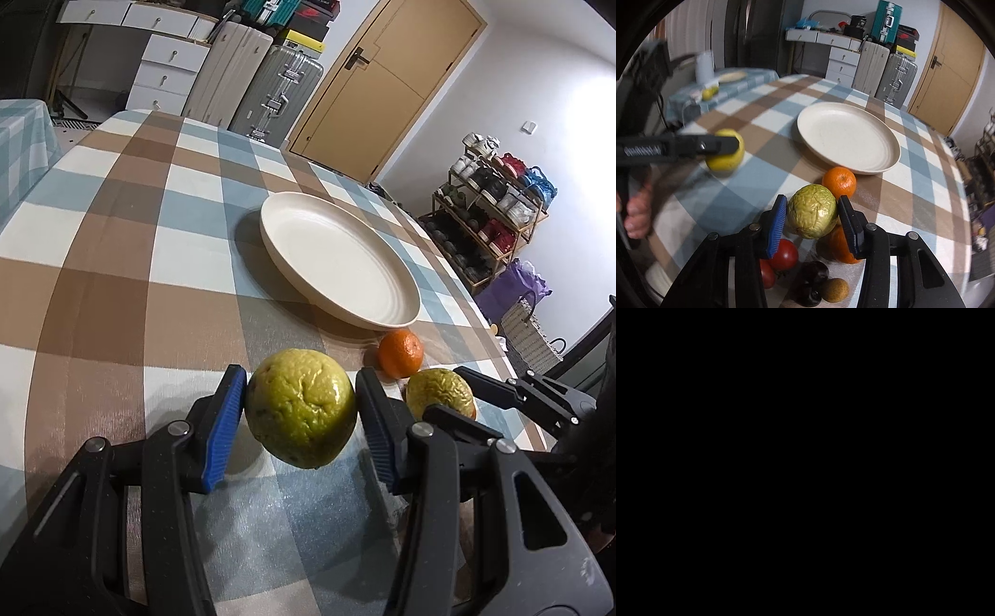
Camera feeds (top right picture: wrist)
1. In this image, which is closer: the oranges at pixel (839, 181) or pixel (864, 145)? Reply in plain English.
Of the two, the oranges at pixel (839, 181) and pixel (864, 145), the one nearest the camera is the oranges at pixel (839, 181).
2. Depth estimate for pixel (776, 269), please. In centimetres, please. Reply in plain English.
The camera depth at pixel (776, 269) is 10.1 cm.
3. Can you tell how far pixel (780, 59) is from the camera? In centimetres, please. Reply in plain English.
Pixel (780, 59) has a depth from the camera of 157.6 cm.
4. Check whether the distance from the camera to pixel (791, 216) is below 23 cm. Yes or no?
Yes.
5. Which of pixel (811, 68) and pixel (756, 190) is at the front, depth-wise? Reply in plain English.
Comparing pixel (811, 68) with pixel (756, 190), the nearer to the camera is pixel (756, 190).
